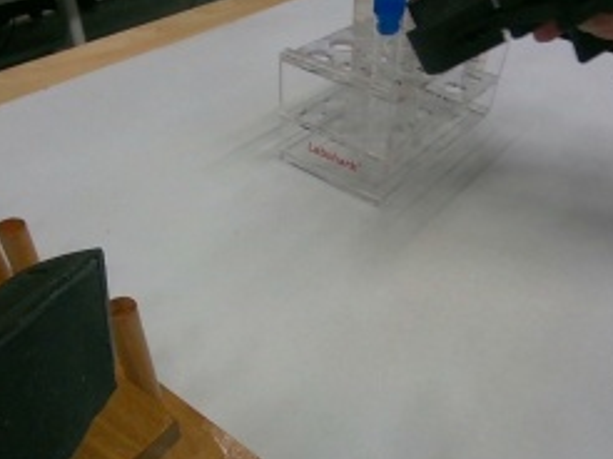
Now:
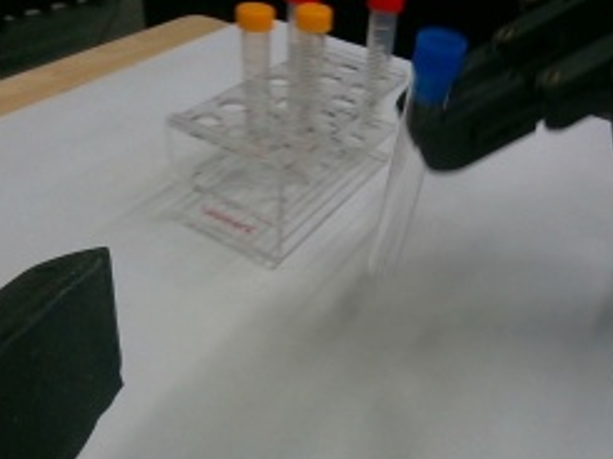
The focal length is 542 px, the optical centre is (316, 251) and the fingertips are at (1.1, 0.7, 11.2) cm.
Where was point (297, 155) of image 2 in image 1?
[411, 89]
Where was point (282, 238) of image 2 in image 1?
[389, 175]
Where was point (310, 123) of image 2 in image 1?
[418, 63]
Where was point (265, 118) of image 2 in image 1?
[375, 57]
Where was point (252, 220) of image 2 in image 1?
[359, 157]
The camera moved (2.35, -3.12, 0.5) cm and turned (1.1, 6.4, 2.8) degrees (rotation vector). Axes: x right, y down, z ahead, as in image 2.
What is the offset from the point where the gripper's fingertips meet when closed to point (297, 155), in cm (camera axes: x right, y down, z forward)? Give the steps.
Match in image 1: (411, 89)
Lens distortion: small
Corrected for the turn = (411, 89) rotated by (-1.1, -6.4, -2.8) degrees = (342, 99)
Shift in y = 99 − 155 = -56 px
Pixels from centre = 99 − 251 = -152 px
Depth = (focal length × move down − pixels from centre × move ahead) ÷ shift = (542 × (-3.12) − (-152) × 0.5) ÷ (-56) = (-1691.04 − (-76)) ÷ (-56) = -1615.04 ÷ (-56) = 28.8 cm
Right of the camera = (x − centre x) × depth ÷ focal length = (297 − 316) × 28.8 ÷ 542 = -1.0 cm
Down from the camera = (y − centre y) × depth ÷ focal length = (155 − 251) × 28.8 ÷ 542 = -5.1 cm
From the fingertips = (right, down, depth) − fingertips = (-1.0, -5.1, 28.8) − (1.1, 0.7, 11.2) = (-2.1, -5.8, 17.6) cm
Would closing now pinch that exact spot? no
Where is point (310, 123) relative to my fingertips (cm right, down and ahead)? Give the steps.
Match in image 1: (418, 63)
Lens distortion: small
Corrected for the turn = (418, 63) rotated by (-1.1, -6.4, -2.8) degrees = (347, 74)
Shift in y = 74 − 123 = -49 px
Pixels from centre = 74 − 251 = -177 px
Depth = (focal length × move down − pixels from centre × move ahead) ÷ shift = (542 × (-3.12) − (-177) × 0.5) ÷ (-49) = (-1691.04 − (-88.5)) ÷ (-49) = -1602.54 ÷ (-49) = 32.7 cm
Right of the camera = (x − centre x) × depth ÷ focal length = (310 − 316) × 32.7 ÷ 542 = -0.4 cm
Down from the camera = (y − centre y) × depth ÷ focal length = (123 − 251) × 32.7 ÷ 542 = -7.7 cm
From the fingertips = (right, down, depth) − fingertips = (-0.4, -7.7, 32.7) − (1.1, 0.7, 11.2) = (-1.5, -8.4, 21.5) cm
Would closing now pinch that exact spot? no
